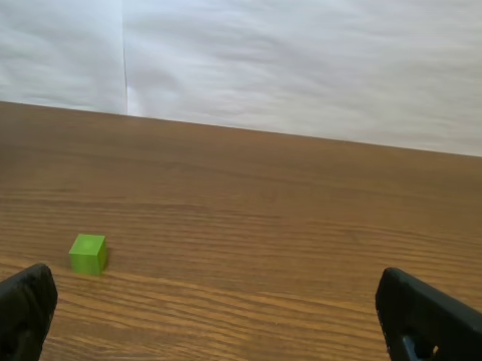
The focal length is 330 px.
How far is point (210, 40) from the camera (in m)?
0.554
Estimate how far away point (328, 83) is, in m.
0.569
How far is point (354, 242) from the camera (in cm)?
38.4
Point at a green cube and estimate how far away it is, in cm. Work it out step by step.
Location: (87, 252)
Edge pixels: (88, 235), (88, 273)
Apparent size = 273 - 235 = 38 px
Physical size ≈ 3.6 cm
Depth = focal length × physical size / apparent size = 330 × 3.6 / 38 = 31.3 cm
